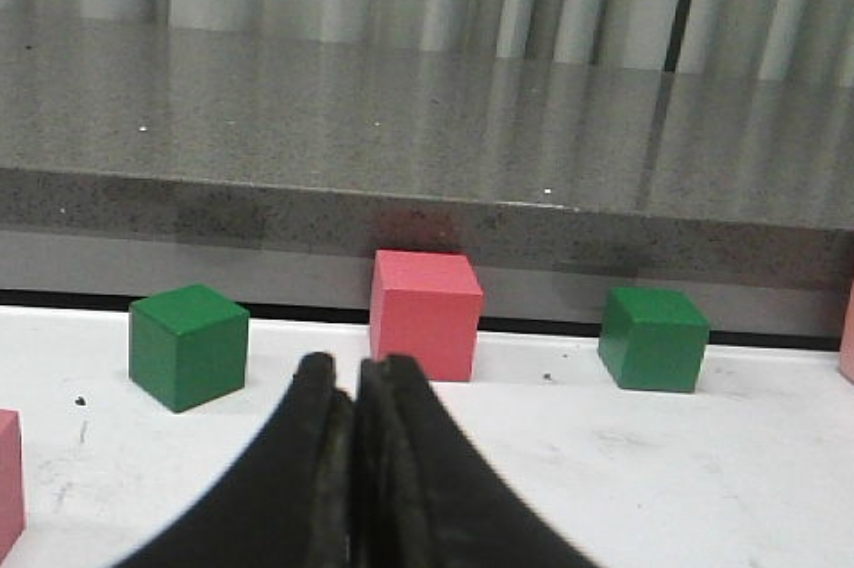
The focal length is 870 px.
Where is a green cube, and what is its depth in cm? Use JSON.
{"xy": [184, 331], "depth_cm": 46.6}
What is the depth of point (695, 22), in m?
1.193
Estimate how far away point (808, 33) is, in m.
1.215
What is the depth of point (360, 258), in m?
0.588
